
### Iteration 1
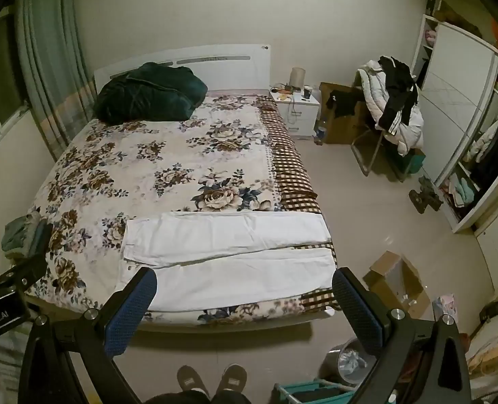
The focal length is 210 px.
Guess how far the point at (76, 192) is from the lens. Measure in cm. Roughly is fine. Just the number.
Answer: 88

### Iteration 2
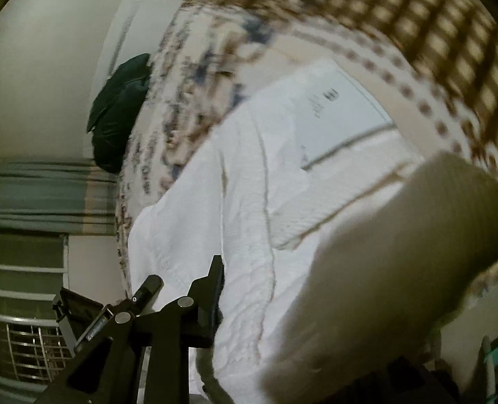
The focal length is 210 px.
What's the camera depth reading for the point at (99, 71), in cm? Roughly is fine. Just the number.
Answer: 149
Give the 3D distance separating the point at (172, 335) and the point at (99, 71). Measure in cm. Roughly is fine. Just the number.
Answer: 260
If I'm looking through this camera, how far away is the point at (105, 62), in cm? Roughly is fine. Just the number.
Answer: 146
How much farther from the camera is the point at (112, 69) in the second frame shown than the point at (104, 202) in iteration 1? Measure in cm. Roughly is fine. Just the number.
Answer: 71
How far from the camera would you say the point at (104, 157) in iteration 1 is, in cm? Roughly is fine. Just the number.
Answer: 105
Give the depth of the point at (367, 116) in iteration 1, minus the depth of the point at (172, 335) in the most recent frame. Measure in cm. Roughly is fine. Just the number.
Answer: 164
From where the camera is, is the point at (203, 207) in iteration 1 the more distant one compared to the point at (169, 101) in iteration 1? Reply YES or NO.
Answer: NO
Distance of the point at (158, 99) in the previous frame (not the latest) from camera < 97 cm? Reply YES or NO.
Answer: NO
